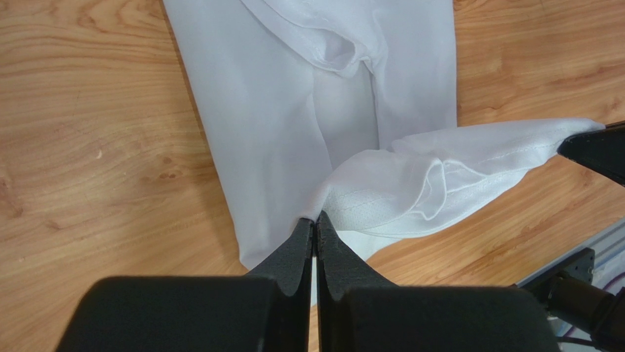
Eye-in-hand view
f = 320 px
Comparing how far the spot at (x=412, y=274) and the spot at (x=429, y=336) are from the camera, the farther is the spot at (x=412, y=274).
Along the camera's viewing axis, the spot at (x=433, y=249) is 35.0 cm out.
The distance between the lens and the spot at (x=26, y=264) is 20.0 cm.
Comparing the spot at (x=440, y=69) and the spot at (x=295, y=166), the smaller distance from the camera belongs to the spot at (x=295, y=166).
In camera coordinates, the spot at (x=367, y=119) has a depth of 27.3 cm.
